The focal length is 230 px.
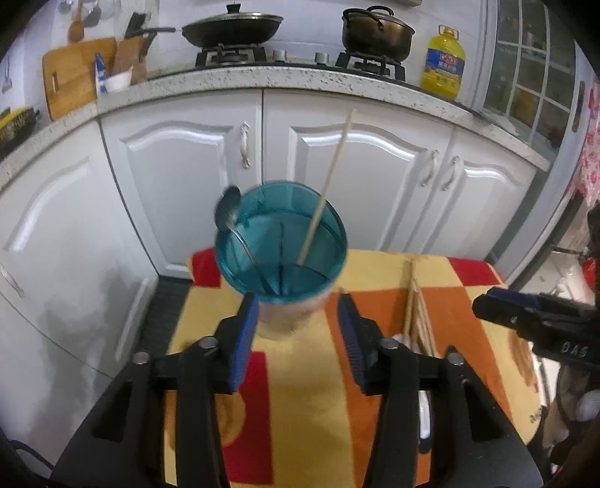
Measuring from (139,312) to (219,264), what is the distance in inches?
28.99

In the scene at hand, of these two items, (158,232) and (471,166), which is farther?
(158,232)

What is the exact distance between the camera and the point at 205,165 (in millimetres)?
505

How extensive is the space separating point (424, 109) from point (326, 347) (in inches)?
18.93

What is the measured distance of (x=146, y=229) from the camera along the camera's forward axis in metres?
0.657

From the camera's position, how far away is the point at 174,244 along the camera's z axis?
70.4 centimetres

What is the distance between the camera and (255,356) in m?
0.245

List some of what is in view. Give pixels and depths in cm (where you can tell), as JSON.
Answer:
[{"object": "metal spoon", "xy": [227, 210], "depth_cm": 19.6}, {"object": "utensil holder", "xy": [300, 210], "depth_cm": 24.8}, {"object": "pot", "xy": [377, 32]}, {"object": "wok", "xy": [233, 27]}, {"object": "oil bottle", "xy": [443, 63]}]

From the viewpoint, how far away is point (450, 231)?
639 millimetres

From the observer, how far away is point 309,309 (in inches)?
7.76

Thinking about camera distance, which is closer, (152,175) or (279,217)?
(279,217)

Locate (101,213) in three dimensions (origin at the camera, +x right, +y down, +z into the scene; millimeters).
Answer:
(-548, -89, 472)

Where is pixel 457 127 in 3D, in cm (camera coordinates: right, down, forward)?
(38.4, -28.2, 40.0)

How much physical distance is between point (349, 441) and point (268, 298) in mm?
184

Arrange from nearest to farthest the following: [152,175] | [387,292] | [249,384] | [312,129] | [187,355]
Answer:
[187,355] → [249,384] → [387,292] → [312,129] → [152,175]

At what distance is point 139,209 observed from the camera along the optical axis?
1.960 ft

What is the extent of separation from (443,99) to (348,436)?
604 mm

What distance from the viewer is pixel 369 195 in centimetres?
56.2
